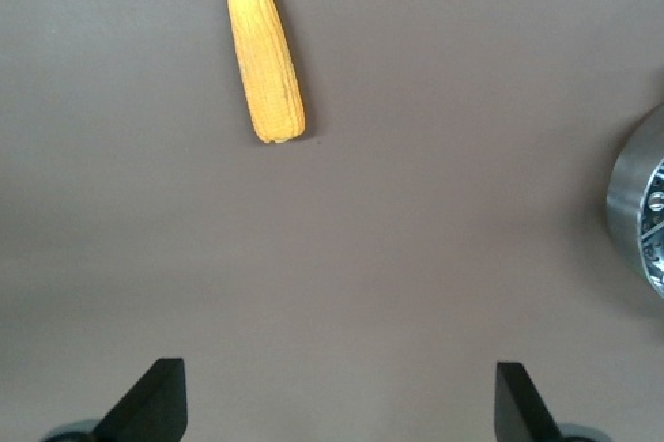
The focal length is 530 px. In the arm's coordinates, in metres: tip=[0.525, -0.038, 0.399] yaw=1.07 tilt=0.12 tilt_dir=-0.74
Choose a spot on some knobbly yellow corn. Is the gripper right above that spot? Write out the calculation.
Knobbly yellow corn: at (270, 79)
Spot straight below the gripper: (377, 150)
Error right in the picture ≈ -0.099 m
Error up in the picture ≈ 0.076 m
Picture right, in the arm's axes = (cos(yaw), sin(yaw)) = (cos(1.07), sin(1.07)) = (0.480, 0.877)
Picture up, in the arm's axes = (-sin(yaw), cos(yaw)) = (-0.877, 0.480)
Move = error right × picture right + error up × picture up = -0.099 × (0.480, 0.877) + 0.076 × (-0.877, 0.480) = (-0.114, -0.050) m
New position = tip + move = (0.525, -0.038) + (-0.114, -0.050) = (0.411, -0.088) m
Distance to move = √((-0.114)² + (-0.050)²) = 0.124 m
Lined up (within 0.02 m)? 0.124 ≥ 0.02, so no
